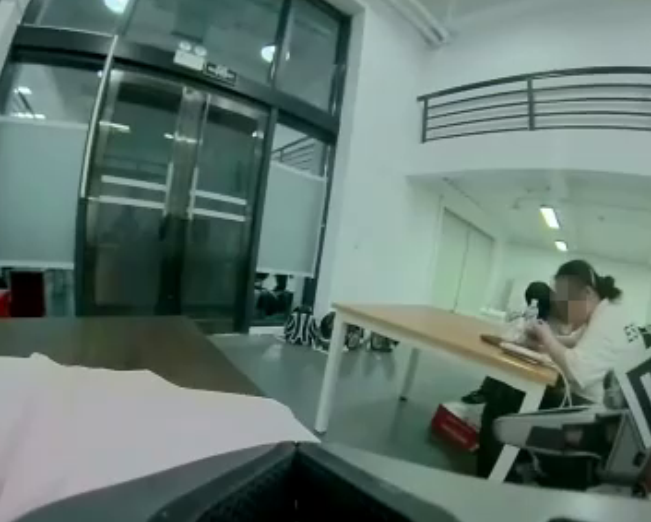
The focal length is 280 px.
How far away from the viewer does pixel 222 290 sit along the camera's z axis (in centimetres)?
274.4

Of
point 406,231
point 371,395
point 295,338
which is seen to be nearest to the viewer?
point 371,395

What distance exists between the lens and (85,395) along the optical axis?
246 millimetres

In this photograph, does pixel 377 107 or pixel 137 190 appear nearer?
pixel 137 190

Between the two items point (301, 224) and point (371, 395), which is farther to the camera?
point (301, 224)

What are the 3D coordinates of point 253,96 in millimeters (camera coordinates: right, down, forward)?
(-693, -1715, 2671)

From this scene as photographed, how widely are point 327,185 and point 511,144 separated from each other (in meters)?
2.25

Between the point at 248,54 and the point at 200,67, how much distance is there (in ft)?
2.37

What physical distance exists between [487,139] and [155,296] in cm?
411.1

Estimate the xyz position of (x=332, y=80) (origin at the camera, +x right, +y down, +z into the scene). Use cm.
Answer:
(14.5, -243.3, 352.5)

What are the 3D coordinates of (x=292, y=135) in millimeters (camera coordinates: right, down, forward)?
(-360, -1477, 3179)

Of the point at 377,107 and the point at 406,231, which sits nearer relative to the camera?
the point at 377,107

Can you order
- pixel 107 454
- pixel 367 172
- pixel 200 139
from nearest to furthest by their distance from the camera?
pixel 107 454
pixel 200 139
pixel 367 172

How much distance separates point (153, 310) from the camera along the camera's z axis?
2303mm

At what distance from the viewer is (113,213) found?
2.01 meters

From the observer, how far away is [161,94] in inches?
84.74

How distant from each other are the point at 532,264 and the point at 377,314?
6765 mm

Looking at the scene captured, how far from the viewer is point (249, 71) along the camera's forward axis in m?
2.77

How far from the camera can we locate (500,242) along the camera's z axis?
678.8 cm

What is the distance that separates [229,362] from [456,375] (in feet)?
9.56

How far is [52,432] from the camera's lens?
0.17 metres

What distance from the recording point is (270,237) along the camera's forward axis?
10.136 feet

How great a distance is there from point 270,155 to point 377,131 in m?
1.48
